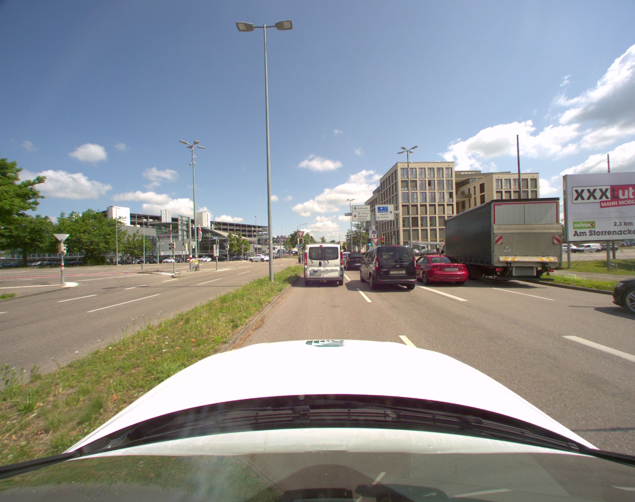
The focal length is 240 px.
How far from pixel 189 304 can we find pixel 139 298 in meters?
3.27

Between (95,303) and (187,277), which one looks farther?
(187,277)

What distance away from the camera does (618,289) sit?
5912 millimetres

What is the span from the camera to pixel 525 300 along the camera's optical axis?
7.31m

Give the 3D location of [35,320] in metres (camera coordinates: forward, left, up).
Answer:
(6.37, 7.67, -1.87)

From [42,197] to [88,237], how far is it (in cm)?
3569

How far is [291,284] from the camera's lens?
1111 cm

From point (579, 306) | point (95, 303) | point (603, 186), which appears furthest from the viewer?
point (603, 186)

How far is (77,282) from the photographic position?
20333 millimetres

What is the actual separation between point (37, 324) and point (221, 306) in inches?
180

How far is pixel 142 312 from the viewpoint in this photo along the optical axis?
21.5 ft

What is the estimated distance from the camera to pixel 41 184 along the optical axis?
21696 millimetres

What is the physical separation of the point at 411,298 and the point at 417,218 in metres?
66.2

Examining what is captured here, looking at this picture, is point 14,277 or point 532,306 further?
point 14,277

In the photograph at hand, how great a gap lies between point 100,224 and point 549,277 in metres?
75.1

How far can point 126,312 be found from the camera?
6.69 metres

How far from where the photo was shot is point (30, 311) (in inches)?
310

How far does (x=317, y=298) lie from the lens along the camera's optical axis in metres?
8.13

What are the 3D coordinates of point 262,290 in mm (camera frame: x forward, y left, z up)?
(8334, 2096, -1408)

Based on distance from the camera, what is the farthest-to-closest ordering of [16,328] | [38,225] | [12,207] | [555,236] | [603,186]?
[38,225]
[12,207]
[603,186]
[555,236]
[16,328]

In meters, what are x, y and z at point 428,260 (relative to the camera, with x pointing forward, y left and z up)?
(11.38, -5.11, -0.53)

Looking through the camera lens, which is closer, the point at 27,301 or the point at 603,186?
the point at 27,301

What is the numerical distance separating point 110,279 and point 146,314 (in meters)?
22.4
